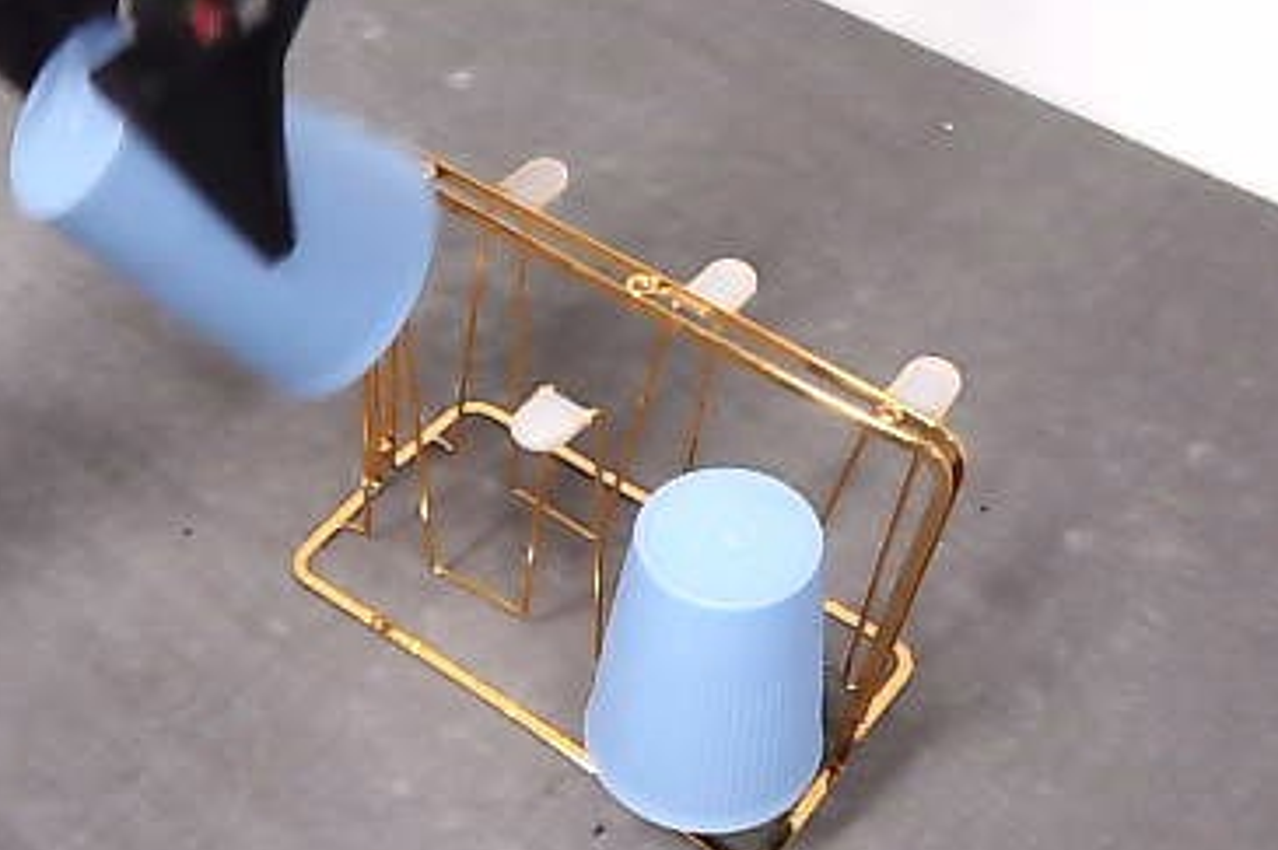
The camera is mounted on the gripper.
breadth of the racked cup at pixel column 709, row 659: 6.7 centimetres
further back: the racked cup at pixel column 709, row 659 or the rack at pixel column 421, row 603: the rack
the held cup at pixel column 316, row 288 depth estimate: 47.4 centimetres
